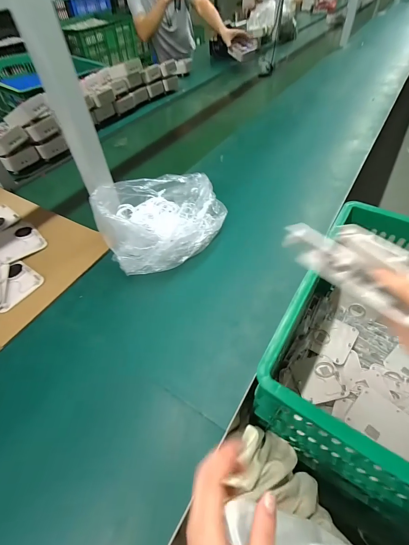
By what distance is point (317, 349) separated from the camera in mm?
711

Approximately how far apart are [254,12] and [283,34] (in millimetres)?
318

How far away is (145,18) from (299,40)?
126.9 cm

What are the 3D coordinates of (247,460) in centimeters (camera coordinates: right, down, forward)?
(7.0, 30.7, 44.8)

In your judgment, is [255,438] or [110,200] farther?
[110,200]

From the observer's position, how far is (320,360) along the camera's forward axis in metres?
0.669

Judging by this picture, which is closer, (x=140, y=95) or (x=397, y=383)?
(x=397, y=383)

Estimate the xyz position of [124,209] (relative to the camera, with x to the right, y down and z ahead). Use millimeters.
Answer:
(-172, -134, 587)

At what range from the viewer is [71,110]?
0.425 meters

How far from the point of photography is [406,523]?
0.464 metres

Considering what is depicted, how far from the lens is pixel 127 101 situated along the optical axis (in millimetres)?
1119

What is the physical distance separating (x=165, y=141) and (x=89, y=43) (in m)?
1.932

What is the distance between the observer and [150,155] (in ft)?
3.033

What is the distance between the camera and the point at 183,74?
1.456m

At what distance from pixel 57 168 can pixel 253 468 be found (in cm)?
100.7

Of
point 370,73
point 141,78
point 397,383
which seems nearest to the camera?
point 397,383

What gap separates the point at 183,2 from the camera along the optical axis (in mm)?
1671

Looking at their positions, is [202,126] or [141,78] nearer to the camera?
[202,126]

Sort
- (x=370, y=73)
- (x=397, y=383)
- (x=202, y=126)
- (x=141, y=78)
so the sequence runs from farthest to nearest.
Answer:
(x=370, y=73) → (x=141, y=78) → (x=202, y=126) → (x=397, y=383)

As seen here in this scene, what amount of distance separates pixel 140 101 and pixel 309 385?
1233 millimetres

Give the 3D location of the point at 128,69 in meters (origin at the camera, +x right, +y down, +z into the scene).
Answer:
(-0.307, -0.822, 1.113)

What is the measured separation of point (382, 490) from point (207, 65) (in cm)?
196.2

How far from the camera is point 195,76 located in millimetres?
1508
